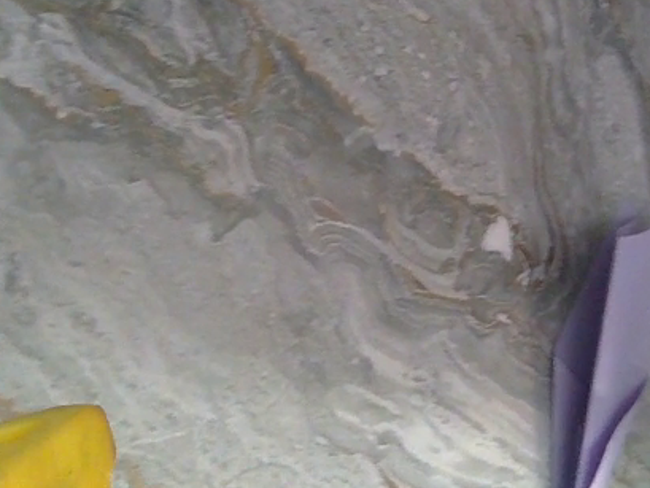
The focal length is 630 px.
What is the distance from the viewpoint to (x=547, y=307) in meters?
0.301

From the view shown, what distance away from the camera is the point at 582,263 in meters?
0.315

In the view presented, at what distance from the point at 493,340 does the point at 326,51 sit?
15.0 centimetres

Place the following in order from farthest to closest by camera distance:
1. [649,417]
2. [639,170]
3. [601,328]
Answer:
[649,417] → [639,170] → [601,328]

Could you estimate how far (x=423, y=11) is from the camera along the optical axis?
23.5 cm

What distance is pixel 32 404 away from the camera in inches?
6.88

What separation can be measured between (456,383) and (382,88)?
13.0 cm

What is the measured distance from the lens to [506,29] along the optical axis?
0.263 meters

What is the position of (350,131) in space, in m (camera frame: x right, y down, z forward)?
(0.009, -0.040, 0.222)

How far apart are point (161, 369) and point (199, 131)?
72 mm

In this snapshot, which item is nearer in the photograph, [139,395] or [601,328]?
[139,395]

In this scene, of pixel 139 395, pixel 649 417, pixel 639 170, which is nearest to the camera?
pixel 139 395

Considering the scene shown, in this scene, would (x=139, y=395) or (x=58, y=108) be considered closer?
(x=58, y=108)

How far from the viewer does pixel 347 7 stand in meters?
0.215

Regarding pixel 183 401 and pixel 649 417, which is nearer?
pixel 183 401

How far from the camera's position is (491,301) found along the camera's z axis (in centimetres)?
27.6

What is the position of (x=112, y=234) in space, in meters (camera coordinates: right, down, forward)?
(-0.059, -0.003, 0.181)

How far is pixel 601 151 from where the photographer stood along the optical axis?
0.315 metres

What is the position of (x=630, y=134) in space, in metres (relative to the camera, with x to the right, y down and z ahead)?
(0.171, -0.061, 0.329)

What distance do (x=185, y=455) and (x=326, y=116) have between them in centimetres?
11.8

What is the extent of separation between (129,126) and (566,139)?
21.0 cm

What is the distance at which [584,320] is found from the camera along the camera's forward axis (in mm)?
320
